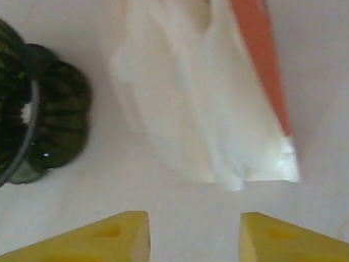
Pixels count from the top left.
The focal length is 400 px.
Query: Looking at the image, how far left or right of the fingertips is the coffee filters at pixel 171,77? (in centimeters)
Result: Left 1.0 centimeters.
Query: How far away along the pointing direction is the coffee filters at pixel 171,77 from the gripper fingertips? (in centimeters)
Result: ~8.8 centimeters.
